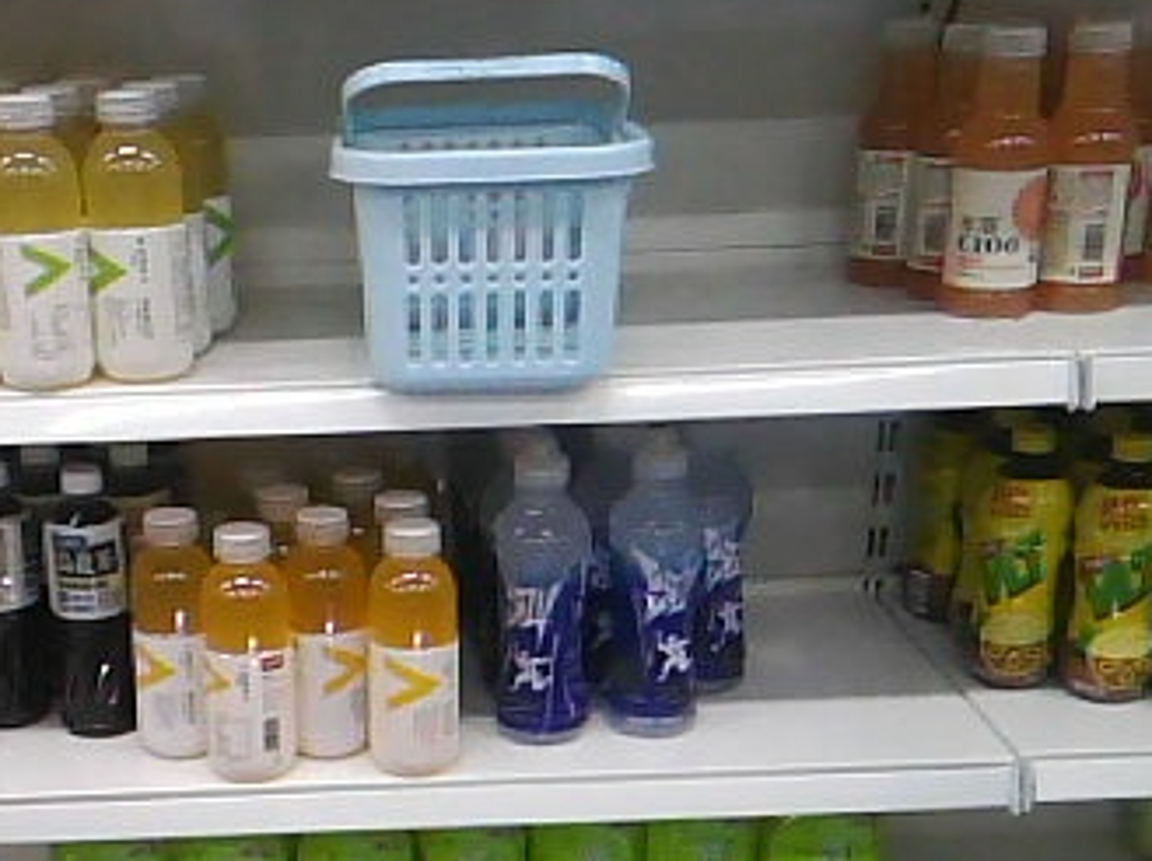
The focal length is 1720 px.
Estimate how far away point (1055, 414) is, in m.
1.320
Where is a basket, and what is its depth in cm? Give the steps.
Location: (488, 222)
Edge pixels: (357, 231), (623, 219)
Apparent size = sqrt((623 - 357)^2 + (231 - 219)^2) = 266 px
Actual size: about 16.2 cm
Distance from the camera = focal length * actual size / apparent size = 1720 * 16.2 / 266 = 104.8 cm
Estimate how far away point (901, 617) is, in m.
1.491
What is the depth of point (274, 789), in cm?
124.1
